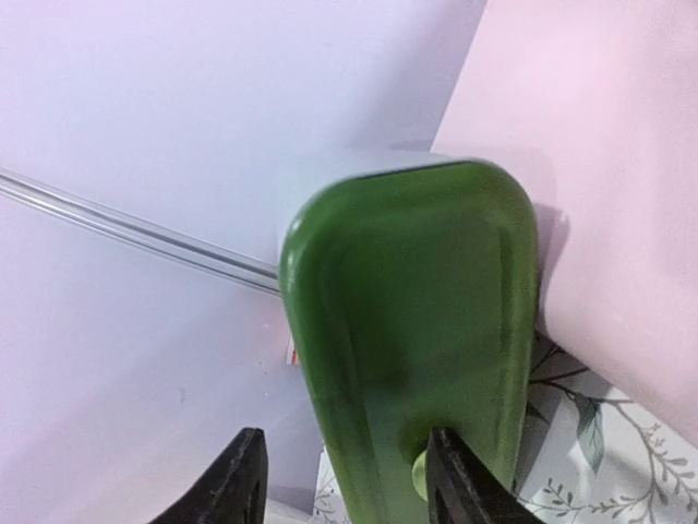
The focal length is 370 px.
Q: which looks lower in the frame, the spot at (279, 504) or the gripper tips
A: the spot at (279, 504)
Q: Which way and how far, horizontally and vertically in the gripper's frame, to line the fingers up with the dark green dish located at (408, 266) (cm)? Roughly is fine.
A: right by 1, up by 5
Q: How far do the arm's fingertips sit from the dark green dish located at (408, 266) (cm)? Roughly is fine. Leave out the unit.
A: 5
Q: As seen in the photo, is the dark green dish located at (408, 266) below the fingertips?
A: no
